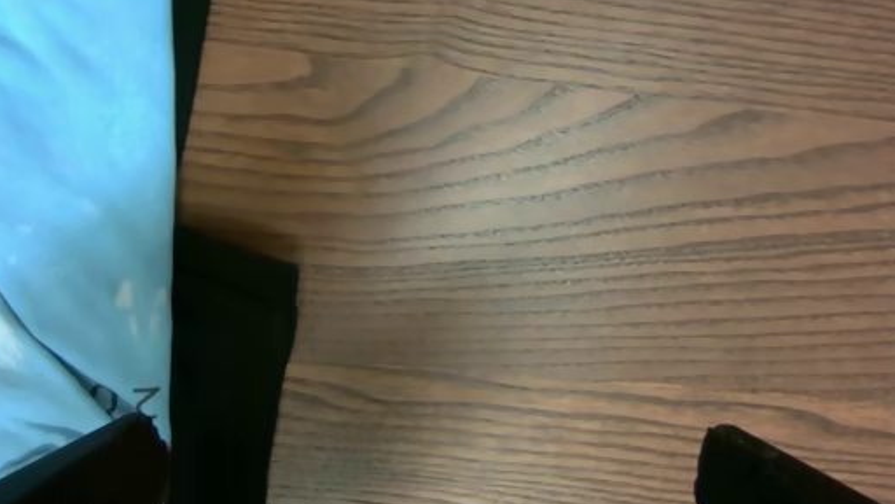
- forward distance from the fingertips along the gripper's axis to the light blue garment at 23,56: 0.14 m
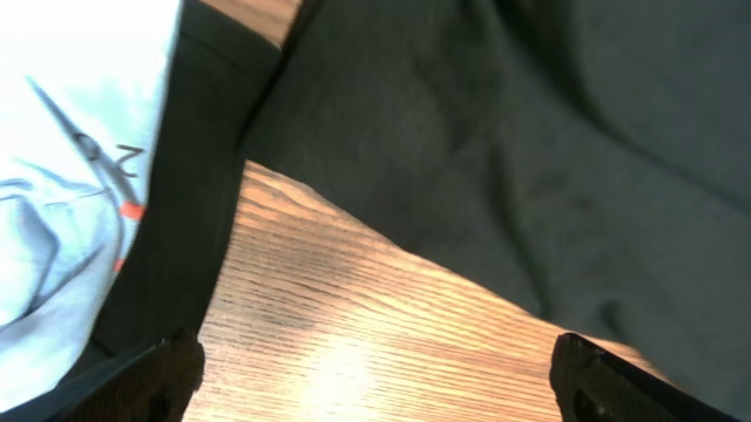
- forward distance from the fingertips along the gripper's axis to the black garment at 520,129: 0.12 m
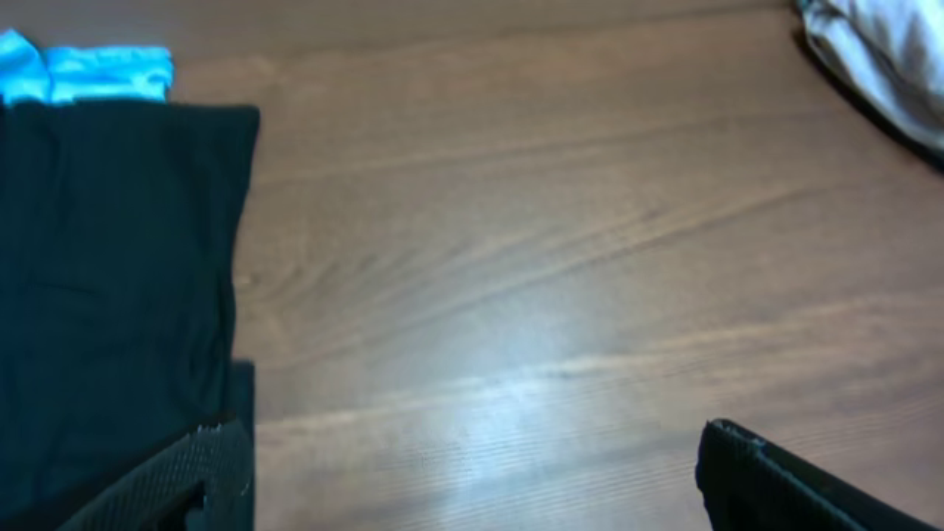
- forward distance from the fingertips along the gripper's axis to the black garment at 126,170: 0.33 m
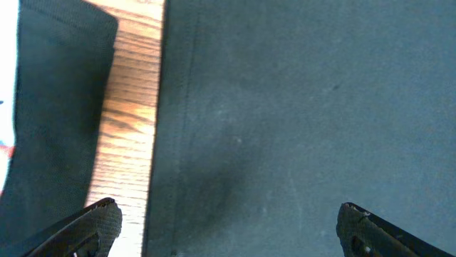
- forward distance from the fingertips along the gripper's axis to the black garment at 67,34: 0.06 m
